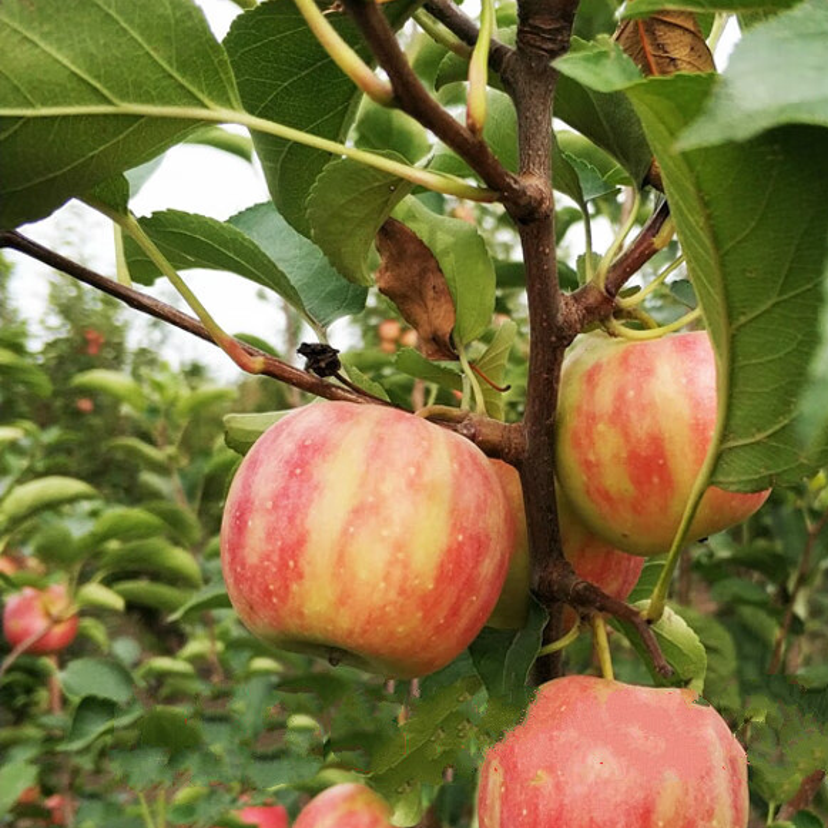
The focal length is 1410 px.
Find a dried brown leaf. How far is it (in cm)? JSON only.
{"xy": [416, 288], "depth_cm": 41.1}
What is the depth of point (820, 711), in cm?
45.5
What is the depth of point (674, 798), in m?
0.380
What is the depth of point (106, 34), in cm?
31.7
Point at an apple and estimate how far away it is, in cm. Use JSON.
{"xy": [365, 539], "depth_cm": 36.0}
